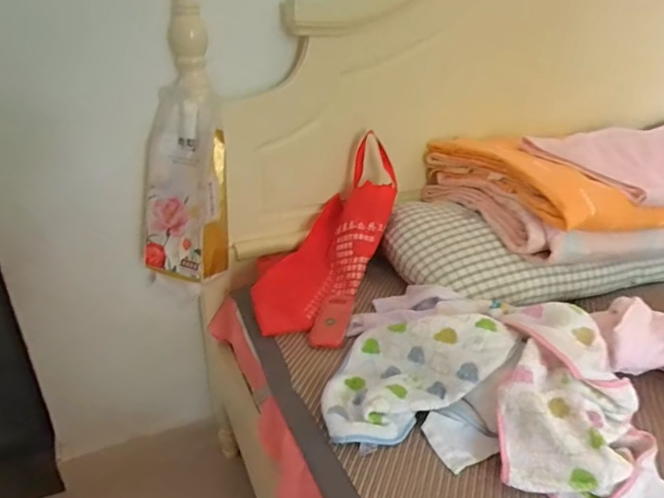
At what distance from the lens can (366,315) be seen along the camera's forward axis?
32.64 inches

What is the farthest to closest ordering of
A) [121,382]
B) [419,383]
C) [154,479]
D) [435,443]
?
1. [154,479]
2. [121,382]
3. [419,383]
4. [435,443]

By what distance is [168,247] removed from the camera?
84.6cm

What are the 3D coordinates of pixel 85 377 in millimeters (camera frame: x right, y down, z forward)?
(-517, 270, 996)

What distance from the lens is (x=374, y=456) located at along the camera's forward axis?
1.989 feet

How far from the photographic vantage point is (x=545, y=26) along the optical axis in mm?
1094

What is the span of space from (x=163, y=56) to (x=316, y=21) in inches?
15.45

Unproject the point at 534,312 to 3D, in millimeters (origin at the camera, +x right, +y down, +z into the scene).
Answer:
(304, 95, 713)

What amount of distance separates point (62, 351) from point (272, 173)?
554 mm

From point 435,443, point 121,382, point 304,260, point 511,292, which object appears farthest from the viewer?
point 121,382

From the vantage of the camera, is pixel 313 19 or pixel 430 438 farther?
pixel 313 19

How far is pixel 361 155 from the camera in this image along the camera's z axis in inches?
37.76

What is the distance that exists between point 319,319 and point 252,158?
1.068 ft

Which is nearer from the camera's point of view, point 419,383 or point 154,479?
point 419,383

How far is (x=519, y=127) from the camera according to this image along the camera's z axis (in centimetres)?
123.4

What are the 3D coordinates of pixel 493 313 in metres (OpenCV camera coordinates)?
(0.256, 0.103, 0.754)

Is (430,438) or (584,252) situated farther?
(584,252)

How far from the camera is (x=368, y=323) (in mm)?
815

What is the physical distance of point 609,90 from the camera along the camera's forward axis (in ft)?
4.125

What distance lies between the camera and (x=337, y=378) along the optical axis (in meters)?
0.706

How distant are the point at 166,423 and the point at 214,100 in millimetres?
758

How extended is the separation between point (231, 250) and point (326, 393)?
15.08 inches

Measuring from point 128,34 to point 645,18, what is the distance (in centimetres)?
120.4
